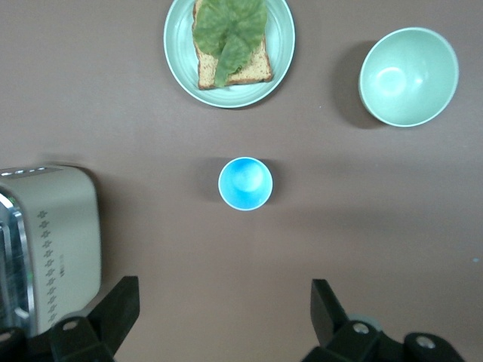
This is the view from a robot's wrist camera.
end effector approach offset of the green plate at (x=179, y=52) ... 0.315 metres
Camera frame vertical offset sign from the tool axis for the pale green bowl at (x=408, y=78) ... up
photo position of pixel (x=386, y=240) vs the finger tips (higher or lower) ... higher
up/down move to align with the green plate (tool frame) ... 0.243 metres up
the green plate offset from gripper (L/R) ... 0.091 metres to the left
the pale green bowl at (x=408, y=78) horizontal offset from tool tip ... 0.265 metres to the right
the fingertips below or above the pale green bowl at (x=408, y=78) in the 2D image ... below
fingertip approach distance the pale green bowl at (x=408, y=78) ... 0.304 metres
